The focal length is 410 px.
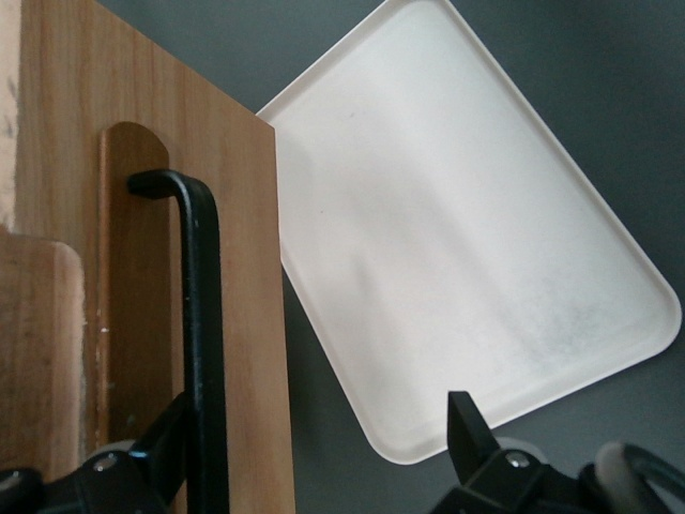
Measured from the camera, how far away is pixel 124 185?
0.508 feet

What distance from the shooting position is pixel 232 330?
0.197m

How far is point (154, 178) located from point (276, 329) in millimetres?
111

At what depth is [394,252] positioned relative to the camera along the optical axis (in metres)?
0.387

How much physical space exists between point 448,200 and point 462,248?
0.045 metres

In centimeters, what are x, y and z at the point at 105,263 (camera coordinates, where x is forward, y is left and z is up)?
(14.3, 8.5, -0.2)

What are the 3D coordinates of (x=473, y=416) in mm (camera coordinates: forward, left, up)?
(119, -36, -46)

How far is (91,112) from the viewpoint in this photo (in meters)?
0.152

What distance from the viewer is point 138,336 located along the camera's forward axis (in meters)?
0.149

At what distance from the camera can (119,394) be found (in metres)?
0.138

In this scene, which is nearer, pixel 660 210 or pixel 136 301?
pixel 136 301

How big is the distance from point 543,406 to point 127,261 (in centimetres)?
32.0

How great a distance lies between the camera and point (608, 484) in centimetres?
8.5

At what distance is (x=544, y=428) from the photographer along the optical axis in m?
0.328

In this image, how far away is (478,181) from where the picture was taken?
0.360m

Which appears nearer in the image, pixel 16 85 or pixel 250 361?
pixel 16 85

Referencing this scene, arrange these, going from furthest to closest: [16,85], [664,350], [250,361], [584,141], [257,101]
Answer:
[257,101] > [584,141] > [664,350] > [250,361] > [16,85]

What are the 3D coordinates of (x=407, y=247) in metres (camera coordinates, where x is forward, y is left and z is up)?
(0.382, -0.055, 0.009)

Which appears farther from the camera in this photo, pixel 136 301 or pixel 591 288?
pixel 591 288

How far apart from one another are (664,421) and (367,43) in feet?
1.348

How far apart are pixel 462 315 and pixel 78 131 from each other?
0.304 m

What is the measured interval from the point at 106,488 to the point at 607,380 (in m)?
0.340

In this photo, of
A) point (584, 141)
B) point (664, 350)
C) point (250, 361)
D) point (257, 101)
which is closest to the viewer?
point (250, 361)
